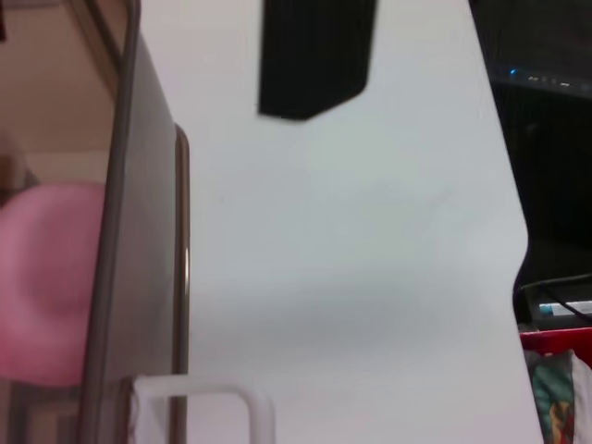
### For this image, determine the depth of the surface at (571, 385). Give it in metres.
Roughly 0.699 m.

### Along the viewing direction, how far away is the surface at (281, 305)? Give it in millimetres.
Approximately 407 mm.

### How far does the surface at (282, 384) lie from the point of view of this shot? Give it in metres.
The surface at (282, 384) sits about 0.385 m away.

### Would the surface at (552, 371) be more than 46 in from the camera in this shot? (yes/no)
no

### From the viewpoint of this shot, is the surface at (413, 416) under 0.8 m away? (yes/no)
yes

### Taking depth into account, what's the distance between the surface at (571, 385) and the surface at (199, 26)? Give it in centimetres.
Approximately 59.4 cm.

